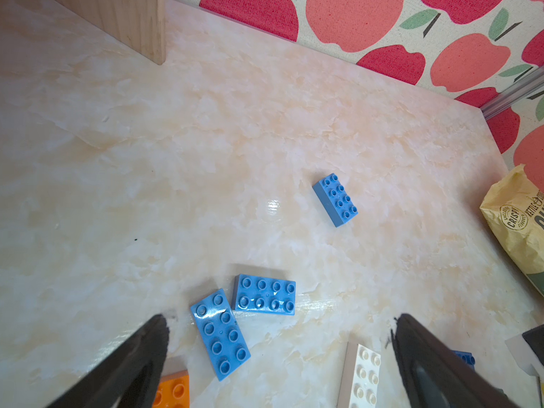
Along the gripper's axis, how far is the blue brick near (213, 315) ahead of the jaws?
Answer:
About 86 millimeters along the axis.
is the orange brick near (167, 392) on the gripper's right side
Write 1 for yes and 0 for no.
Answer:
0
Which way is the blue brick near (213, 315) from the gripper, left or right?
Answer:
Left!
Measured only along the gripper's pointing direction, how far away from the fingertips is the orange brick near (167, 392)?
Answer:
Around 38 millimeters forward.
